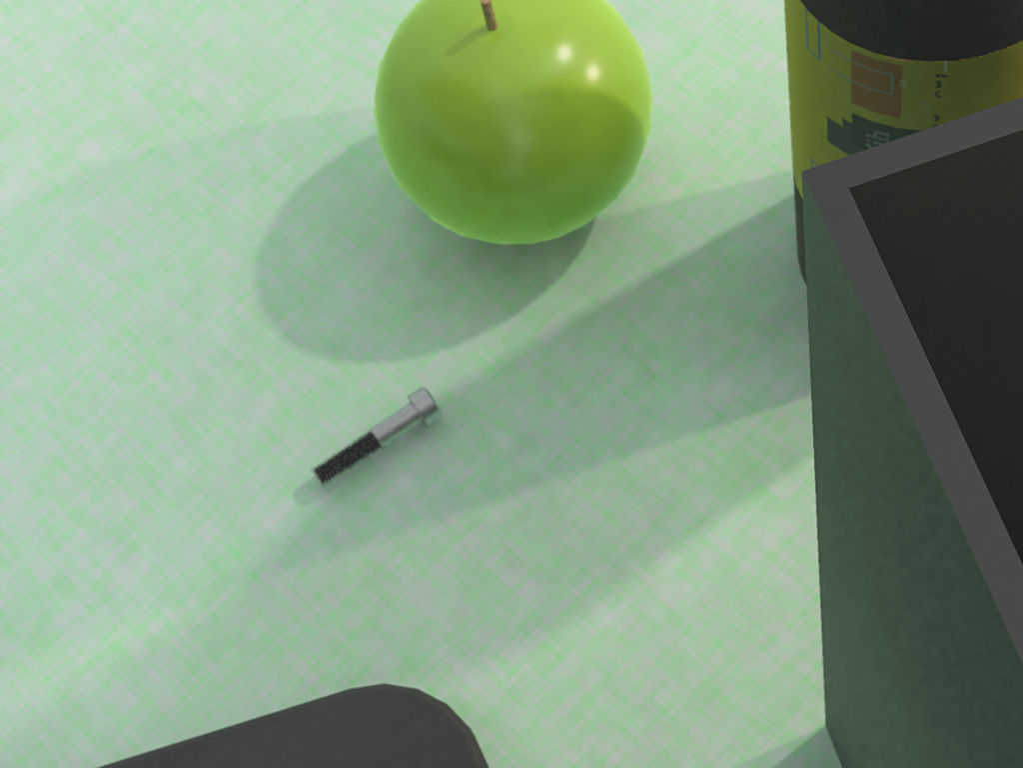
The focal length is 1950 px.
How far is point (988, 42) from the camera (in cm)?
36.3
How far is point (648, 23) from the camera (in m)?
0.525
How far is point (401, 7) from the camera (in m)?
0.541
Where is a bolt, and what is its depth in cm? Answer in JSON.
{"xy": [382, 434], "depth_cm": 47.2}
